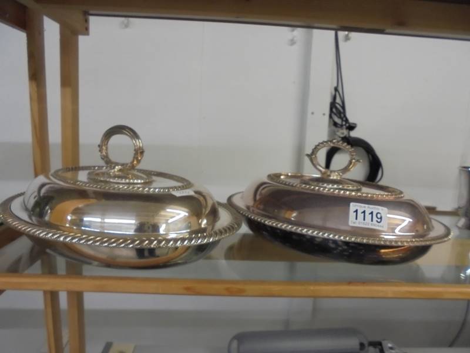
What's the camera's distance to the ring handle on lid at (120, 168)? From the lens, the ring handle on lid at (120, 168) is about 61.2 centimeters away.
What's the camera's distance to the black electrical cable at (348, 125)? From the lens, the black electrical cable at (348, 125) is about 96.6 centimeters away.
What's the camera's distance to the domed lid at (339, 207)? From the lens, the domed lid at (339, 207) is about 59.2 centimeters away.
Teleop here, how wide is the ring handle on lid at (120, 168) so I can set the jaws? Width-wise, the ring handle on lid at (120, 168) comes in at 6.5 centimeters.
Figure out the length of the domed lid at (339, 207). The actual length of the domed lid at (339, 207) is close to 25.7 centimeters.
